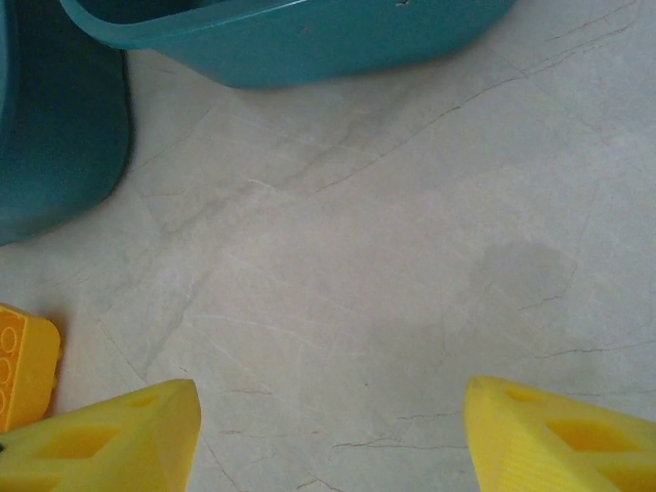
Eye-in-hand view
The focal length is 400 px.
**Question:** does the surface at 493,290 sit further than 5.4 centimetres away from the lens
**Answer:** yes

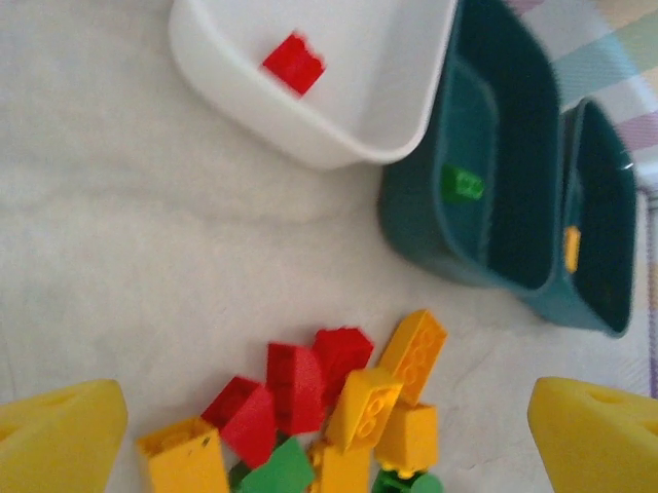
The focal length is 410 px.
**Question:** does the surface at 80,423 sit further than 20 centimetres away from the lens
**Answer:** no

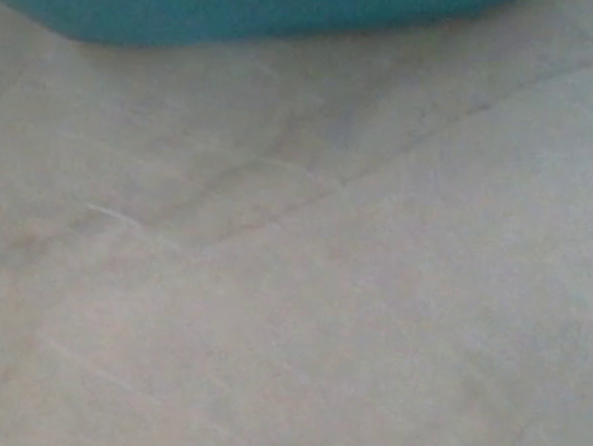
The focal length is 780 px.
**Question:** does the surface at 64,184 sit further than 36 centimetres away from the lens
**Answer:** no

